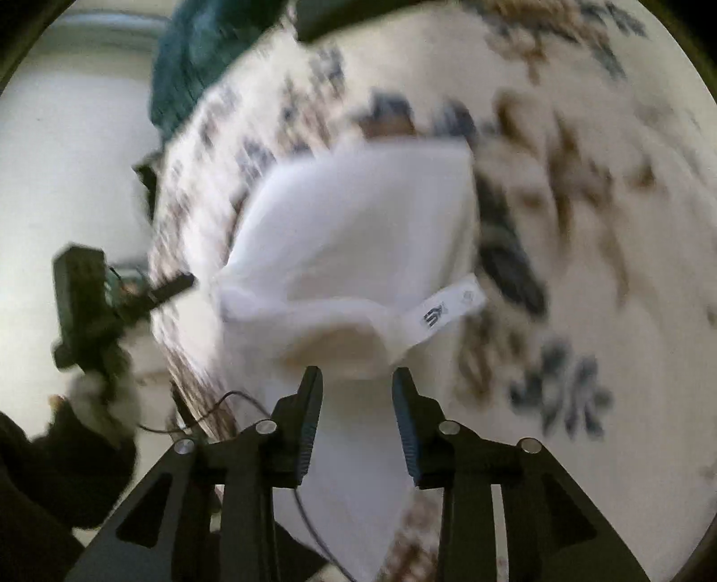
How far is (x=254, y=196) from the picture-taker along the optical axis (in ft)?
1.251

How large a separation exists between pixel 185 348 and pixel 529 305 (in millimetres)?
763

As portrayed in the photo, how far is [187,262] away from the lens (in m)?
0.601

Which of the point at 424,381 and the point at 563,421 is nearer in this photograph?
the point at 563,421

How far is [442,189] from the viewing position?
0.714 feet

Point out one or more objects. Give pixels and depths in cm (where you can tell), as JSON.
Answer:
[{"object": "printed label", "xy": [443, 308], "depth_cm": 22.3}, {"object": "dark green blanket", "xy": [196, 58]}]

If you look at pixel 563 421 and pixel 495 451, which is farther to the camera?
pixel 563 421

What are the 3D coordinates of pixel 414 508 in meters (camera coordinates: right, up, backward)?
(0.064, -0.234, -0.245)

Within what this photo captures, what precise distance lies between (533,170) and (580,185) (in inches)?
1.76

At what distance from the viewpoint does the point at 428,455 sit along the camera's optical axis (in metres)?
0.070

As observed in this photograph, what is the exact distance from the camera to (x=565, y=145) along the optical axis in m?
0.153

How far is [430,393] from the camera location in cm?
23.9

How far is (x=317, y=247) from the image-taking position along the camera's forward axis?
0.921 feet

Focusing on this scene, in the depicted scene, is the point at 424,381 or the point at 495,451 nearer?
the point at 495,451

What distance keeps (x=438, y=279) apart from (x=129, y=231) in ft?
7.137

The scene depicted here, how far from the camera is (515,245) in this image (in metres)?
0.192

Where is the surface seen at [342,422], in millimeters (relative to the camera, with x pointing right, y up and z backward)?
(-19, -139, -301)

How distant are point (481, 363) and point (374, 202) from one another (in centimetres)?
17.6
